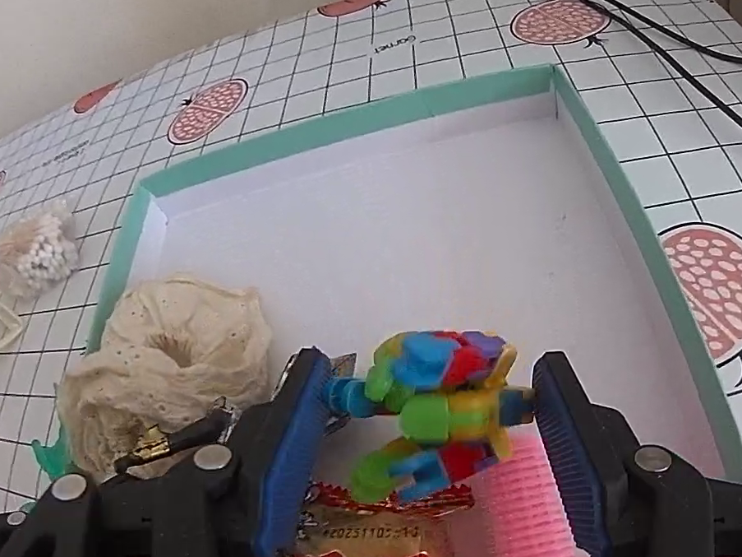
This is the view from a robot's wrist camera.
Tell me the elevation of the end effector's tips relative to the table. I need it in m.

About 0.046m

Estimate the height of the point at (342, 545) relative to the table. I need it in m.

About 0.027m

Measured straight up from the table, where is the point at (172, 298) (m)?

About 0.034m

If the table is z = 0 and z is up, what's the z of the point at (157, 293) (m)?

About 0.036m

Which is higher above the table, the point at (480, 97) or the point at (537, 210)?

The point at (480, 97)

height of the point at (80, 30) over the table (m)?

About 0.058m

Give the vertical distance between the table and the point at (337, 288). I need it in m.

About 0.000m

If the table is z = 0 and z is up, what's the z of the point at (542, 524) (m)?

About 0.027m

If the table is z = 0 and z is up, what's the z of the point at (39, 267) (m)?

About 0.017m

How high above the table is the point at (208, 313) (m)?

About 0.027m

